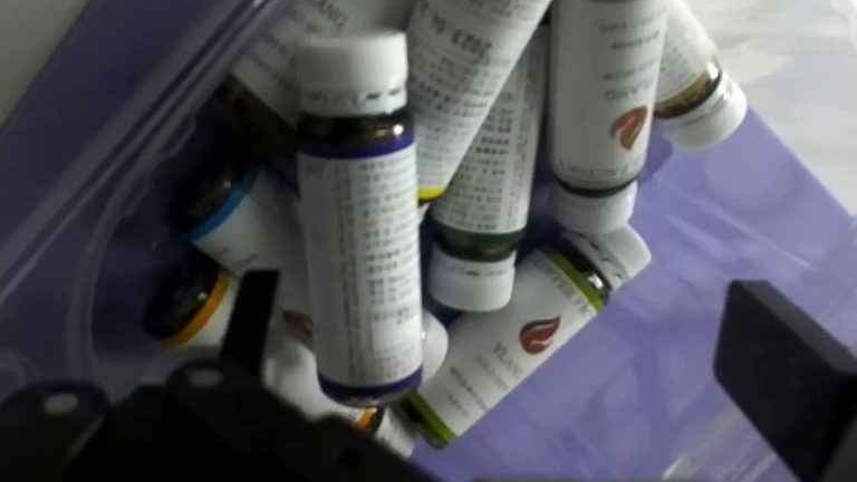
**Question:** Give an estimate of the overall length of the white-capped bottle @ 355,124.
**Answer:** That's around 3.0 in.

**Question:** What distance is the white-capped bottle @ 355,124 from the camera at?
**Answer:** 5.9 in from the camera.

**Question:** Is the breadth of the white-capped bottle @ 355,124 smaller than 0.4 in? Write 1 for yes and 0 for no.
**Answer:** 0

